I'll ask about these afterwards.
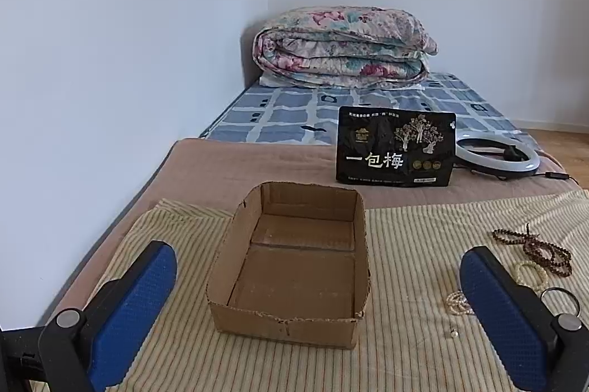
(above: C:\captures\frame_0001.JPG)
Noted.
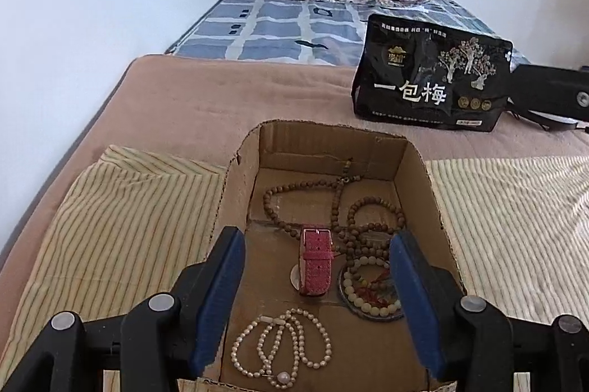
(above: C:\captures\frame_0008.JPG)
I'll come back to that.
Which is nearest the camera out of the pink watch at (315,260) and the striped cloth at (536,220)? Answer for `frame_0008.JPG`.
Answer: the pink watch
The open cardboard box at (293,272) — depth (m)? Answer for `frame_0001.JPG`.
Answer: 0.450 meters
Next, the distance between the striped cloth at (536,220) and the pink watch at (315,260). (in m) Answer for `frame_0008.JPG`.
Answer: 0.296 meters
